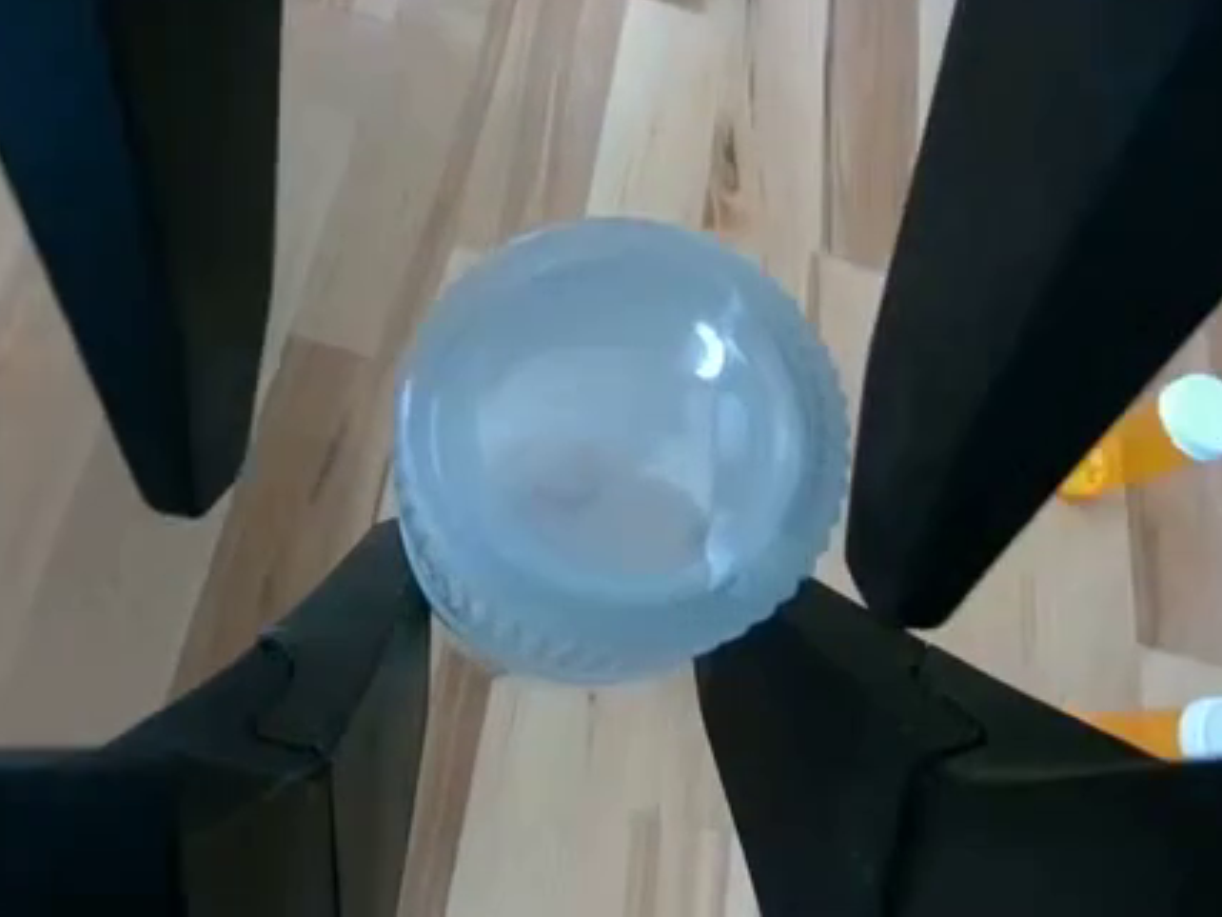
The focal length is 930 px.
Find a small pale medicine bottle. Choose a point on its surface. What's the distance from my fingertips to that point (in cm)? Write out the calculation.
Where the fingertips would meet: at (576, 572), depth ≈ 11.0 cm
Small pale medicine bottle: at (615, 447), depth ≈ 7.5 cm
Ahead = object depth - fingertip depth = 7.5 - 11.0 = -3.5 cm
Right of the fingertips ≈ 0.0 cm
Down from the fingertips ≈ -1.6 cm
Distance = √(ahead² + right² + down²) = √((-3.5)² + 0.0² + (-1.6)²) = 3.8 cm
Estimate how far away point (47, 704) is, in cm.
25.1
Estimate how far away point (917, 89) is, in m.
0.39
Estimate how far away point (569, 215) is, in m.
0.34
